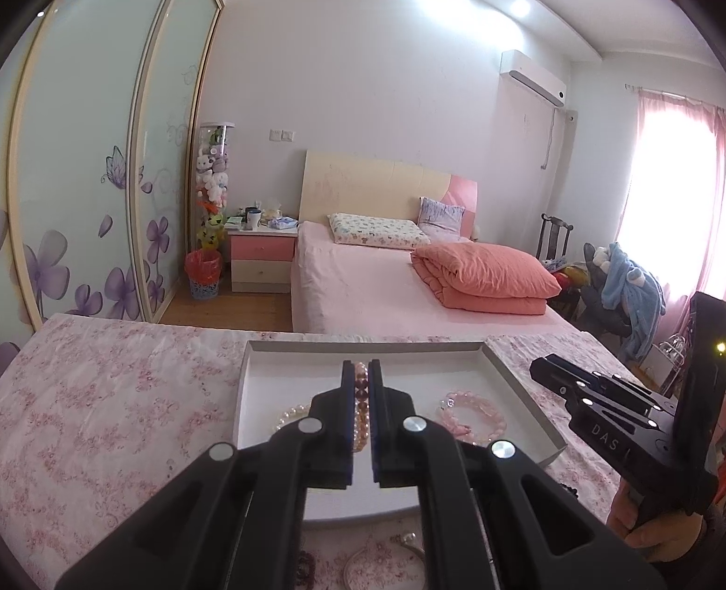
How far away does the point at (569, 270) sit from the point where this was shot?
Measured from the camera, the point at (569, 270) is 192.9 cm away.
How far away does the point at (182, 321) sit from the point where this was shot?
Measured from the camera, the point at (182, 321) is 147.0 cm away.
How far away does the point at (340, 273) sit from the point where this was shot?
Measured from the camera, the point at (340, 273) is 138.5 cm away.
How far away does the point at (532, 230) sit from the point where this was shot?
Measured from the camera, the point at (532, 230) is 272.3 cm away.
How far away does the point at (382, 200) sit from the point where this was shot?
Measured from the camera, the point at (382, 200) is 212.3 cm away.
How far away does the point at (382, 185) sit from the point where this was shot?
Measured from the camera, the point at (382, 185) is 207.6 cm away.
